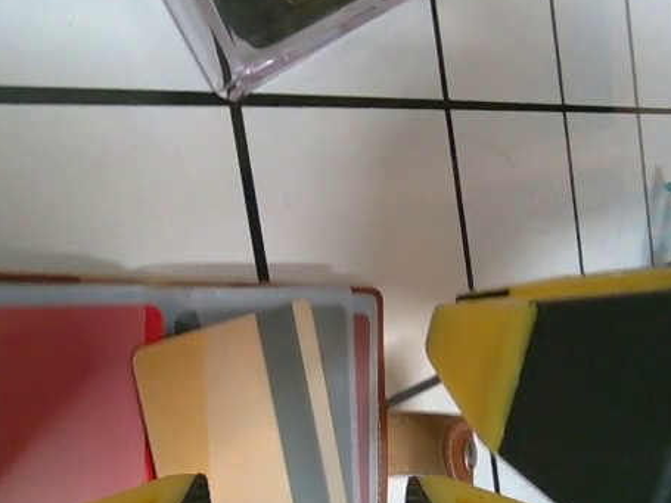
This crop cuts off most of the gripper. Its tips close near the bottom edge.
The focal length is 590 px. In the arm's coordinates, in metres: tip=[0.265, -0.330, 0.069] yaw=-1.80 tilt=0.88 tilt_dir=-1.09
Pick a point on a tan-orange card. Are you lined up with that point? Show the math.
Tan-orange card: pixel (260, 449)
Spot straight below the gripper: (166, 455)
Error right in the picture ≈ 0.025 m
Error up in the picture ≈ -0.001 m
Picture right, in the arm's axes = (cos(yaw), sin(yaw)) = (cos(-1.80), sin(-1.80)) = (-0.227, -0.974)
Picture up, in the arm's axes = (-sin(yaw), cos(yaw)) = (0.974, -0.227)
Move = error right · picture right + error up · picture up = 0.025 · (-0.227, -0.974) + (-0.001) · (0.974, -0.227) = (-0.007, -0.024) m
Target = tip + move = (0.265, -0.330) + (-0.007, -0.024) = (0.258, -0.354) m
Distance to move = √((-0.007)² + (-0.024)²) = 0.025 m
Lined up (within 0.02 m)? 0.025 ≥ 0.02, so no
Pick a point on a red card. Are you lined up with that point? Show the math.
Red card: pixel (9, 421)
Spot straight below the gripper: (166, 455)
Error right in the picture ≈ -0.032 m
Error up in the picture ≈ 0.010 m
Picture right, in the arm's axes = (cos(yaw), sin(yaw)) = (cos(-1.80), sin(-1.80)) = (-0.227, -0.974)
Picture up, in the arm's axes = (-sin(yaw), cos(yaw)) = (0.974, -0.227)
Move = error right · picture right + error up · picture up = -0.032 · (-0.227, -0.974) + 0.010 · (0.974, -0.227) = (0.017, 0.029) m
Target = tip + move = (0.265, -0.330) + (0.017, 0.029) = (0.282, -0.301) m
Distance to move = √(0.017² + 0.029²) = 0.034 m
Lined up (within 0.02 m)? 0.034 ≥ 0.02, so no
